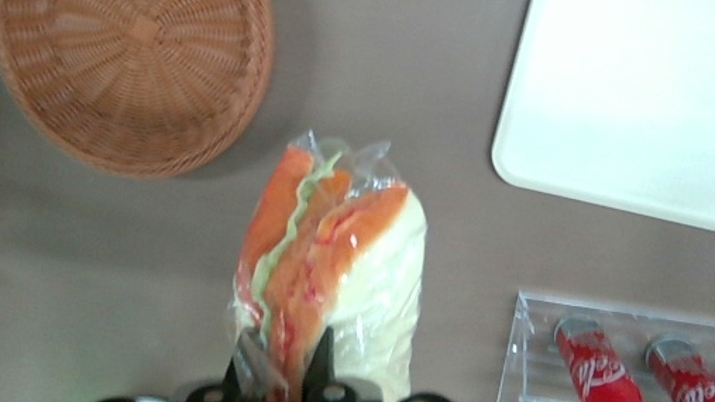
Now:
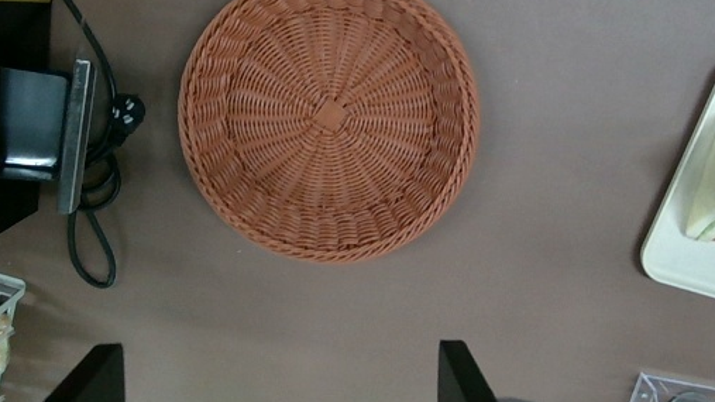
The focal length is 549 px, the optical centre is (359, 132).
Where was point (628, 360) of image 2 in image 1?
[503, 278]
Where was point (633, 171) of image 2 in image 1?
[471, 64]
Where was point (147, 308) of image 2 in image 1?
[17, 241]
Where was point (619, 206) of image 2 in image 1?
[462, 104]
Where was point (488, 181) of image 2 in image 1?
[318, 87]
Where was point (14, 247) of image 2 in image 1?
out of view
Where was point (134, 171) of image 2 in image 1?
out of view
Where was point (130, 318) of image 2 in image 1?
[4, 252]
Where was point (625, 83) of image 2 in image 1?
out of view
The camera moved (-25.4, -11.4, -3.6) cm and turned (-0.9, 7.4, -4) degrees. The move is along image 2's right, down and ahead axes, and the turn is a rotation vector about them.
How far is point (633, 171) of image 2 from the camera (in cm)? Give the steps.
In image 1: (471, 64)
Lens distortion: small
Without the rotation = (471, 64) rotated by (0.9, -7.4, 4) degrees = (404, 62)
Disparity in x = 404 - 633 = -229 px
Pixels from centre = 404 - 359 = 45 px
Depth = (focal length * move right - pixels from centre * move ahead) / disparity = (549 * (-25.4) - 45 * (-3.6)) / (-229) = (-13944.6 - (-162)) / (-229) = -13782.6 / (-229) = 60.2 cm
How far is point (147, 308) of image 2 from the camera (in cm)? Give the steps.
In image 1: (17, 241)
Lens distortion: small
Without the rotation = (17, 241) rotated by (0.9, -7.4, 4) degrees = (-97, 213)
Disparity in x = -97 - 147 = -244 px
Pixels from centre = -97 - 359 = -456 px
Depth = (focal length * move right - pixels from centre * move ahead) / disparity = (549 * (-25.4) - (-456) * (-3.6)) / (-244) = (-13944.6 - 1641.6) / (-244) = -15586.2 / (-244) = 63.9 cm
